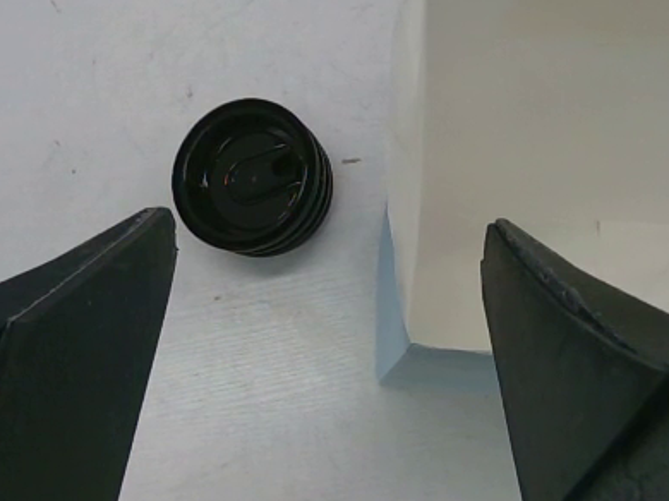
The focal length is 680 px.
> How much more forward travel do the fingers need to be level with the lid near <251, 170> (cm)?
16.5 centimeters
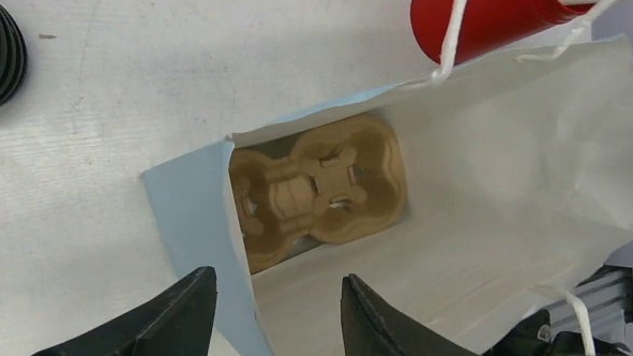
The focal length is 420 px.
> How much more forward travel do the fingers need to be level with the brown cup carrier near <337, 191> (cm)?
19.0 centimeters
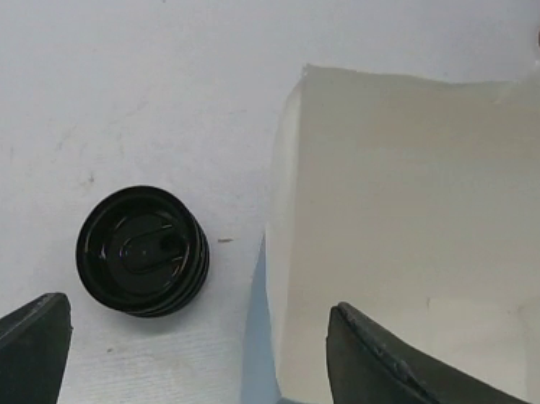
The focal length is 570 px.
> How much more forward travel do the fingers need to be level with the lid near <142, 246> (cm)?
17.7 centimeters
